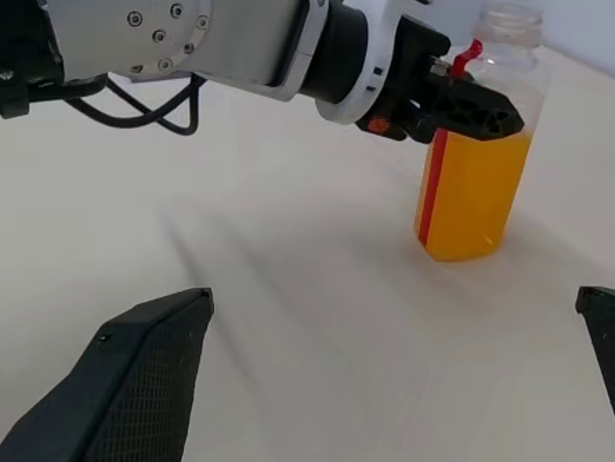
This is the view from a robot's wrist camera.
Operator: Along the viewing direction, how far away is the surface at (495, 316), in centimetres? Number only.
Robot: 32.1
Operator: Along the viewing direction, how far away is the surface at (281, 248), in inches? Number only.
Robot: 14.7
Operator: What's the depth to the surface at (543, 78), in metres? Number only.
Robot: 0.324
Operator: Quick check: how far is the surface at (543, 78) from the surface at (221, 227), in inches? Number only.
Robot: 9.2
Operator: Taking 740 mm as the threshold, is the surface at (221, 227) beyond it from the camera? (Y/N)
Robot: N
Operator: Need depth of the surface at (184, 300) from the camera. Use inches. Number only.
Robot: 3.7
